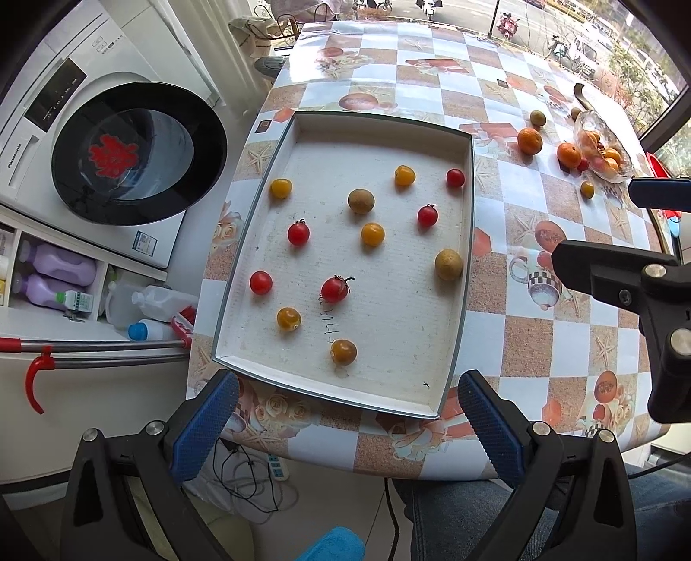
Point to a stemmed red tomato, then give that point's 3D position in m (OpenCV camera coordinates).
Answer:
(335, 289), at (-0.011, -0.004, 0.228)

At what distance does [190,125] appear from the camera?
413 millimetres

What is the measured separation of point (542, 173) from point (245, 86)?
115.1 cm

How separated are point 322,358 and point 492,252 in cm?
20.0

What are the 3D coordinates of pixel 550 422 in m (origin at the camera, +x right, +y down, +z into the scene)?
(0.218, 0.137, 0.200)

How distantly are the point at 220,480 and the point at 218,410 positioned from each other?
1000 mm

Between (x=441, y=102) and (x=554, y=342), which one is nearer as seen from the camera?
(x=554, y=342)

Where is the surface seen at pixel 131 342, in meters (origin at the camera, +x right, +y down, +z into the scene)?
(-0.422, 0.094, 0.385)

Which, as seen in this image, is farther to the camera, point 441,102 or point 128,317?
point 128,317

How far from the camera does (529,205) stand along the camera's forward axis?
0.24m

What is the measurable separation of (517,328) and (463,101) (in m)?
0.31

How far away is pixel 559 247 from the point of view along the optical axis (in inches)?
2.86

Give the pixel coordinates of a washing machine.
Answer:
(108, 151)

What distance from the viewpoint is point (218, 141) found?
0.49m

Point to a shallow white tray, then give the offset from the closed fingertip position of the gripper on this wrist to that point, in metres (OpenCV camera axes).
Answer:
(469, 225), offset (0.110, -0.098, 0.089)

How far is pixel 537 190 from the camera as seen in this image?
0.807ft

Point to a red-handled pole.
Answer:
(87, 350)

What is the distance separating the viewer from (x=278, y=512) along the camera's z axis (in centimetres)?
69.0

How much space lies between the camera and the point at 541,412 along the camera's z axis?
0.677ft

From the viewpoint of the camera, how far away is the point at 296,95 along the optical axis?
0.30 m

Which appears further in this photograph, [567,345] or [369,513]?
[369,513]
